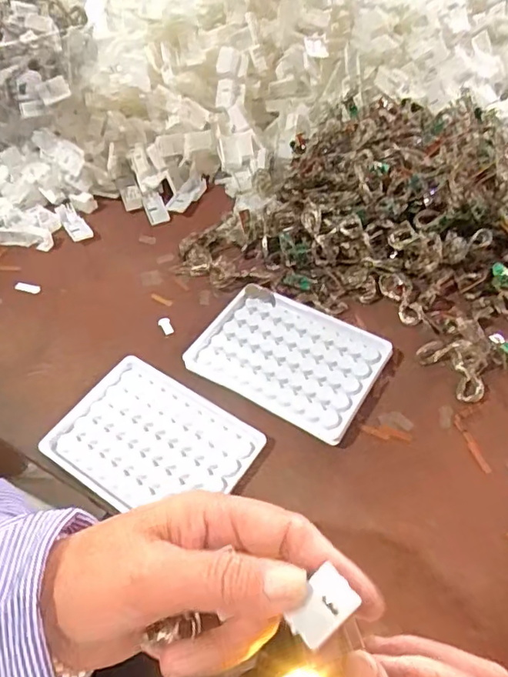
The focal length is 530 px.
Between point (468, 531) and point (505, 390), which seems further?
point (505, 390)

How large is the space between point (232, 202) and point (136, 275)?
12.5 centimetres

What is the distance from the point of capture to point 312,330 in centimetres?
41.8

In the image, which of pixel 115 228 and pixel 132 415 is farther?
pixel 115 228

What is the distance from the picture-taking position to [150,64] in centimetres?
51.6

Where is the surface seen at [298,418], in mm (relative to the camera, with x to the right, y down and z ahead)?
(31, 56, 369)

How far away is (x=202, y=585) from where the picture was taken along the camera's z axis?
209 millimetres

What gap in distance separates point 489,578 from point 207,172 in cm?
44.7

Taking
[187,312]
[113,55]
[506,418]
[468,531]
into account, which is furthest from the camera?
[113,55]

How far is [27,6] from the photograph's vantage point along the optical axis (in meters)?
0.545

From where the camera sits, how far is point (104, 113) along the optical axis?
0.526m

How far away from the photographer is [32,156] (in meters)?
0.538

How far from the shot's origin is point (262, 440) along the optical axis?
367mm

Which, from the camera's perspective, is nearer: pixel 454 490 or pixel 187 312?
pixel 454 490

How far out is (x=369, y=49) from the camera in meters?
0.600

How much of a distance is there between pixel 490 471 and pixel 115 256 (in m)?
0.367

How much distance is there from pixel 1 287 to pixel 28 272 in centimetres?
2.7

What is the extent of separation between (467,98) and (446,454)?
0.366 m

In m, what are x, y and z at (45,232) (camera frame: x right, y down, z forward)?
(-0.199, -0.101, 0.508)

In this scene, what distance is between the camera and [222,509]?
239mm

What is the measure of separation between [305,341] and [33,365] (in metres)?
0.220

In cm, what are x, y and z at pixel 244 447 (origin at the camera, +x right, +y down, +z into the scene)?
(-0.7, 7.5, 36.4)

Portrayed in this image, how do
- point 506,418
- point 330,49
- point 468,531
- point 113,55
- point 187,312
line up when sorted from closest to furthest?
point 468,531 < point 506,418 < point 187,312 < point 113,55 < point 330,49
